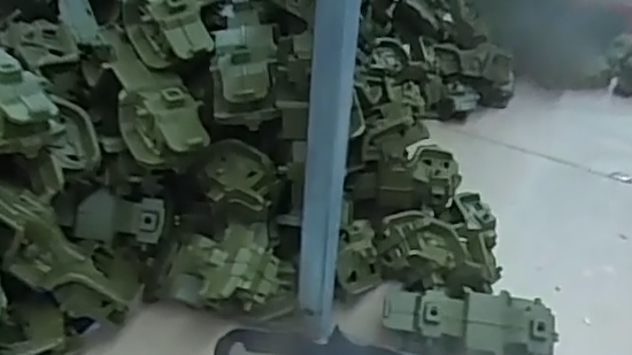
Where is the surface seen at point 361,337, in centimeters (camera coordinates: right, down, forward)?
(5.3, 18.6, 79.8)

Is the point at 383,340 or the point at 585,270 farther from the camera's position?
the point at 585,270

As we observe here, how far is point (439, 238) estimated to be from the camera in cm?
75.9

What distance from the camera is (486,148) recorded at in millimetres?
1163

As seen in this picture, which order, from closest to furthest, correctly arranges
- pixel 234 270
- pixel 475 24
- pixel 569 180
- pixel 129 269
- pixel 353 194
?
pixel 234 270, pixel 129 269, pixel 353 194, pixel 569 180, pixel 475 24

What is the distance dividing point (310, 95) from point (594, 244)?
52.7 cm

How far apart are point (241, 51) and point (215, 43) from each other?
0.054 metres

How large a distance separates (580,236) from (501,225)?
12.1 cm

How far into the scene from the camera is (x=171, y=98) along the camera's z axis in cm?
67.4

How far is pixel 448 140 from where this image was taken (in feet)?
3.838

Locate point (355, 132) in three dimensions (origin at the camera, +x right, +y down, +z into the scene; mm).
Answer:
(46, -52, 799)

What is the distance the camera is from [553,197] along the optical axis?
1043mm

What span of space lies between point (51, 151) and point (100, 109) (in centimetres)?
14.2

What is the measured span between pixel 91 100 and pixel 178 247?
0.194 m

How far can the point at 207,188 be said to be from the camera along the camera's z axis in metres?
0.736

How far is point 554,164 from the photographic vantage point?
44.61 inches

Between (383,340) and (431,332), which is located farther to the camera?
(383,340)

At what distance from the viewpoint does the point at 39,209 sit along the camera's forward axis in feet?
2.166

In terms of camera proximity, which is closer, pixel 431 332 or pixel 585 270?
pixel 431 332

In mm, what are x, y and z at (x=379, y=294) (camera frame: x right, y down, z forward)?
(78, 143, 833)

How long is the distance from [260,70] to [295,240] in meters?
0.217

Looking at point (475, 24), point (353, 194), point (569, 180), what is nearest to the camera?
point (353, 194)

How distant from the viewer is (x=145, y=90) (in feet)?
2.317
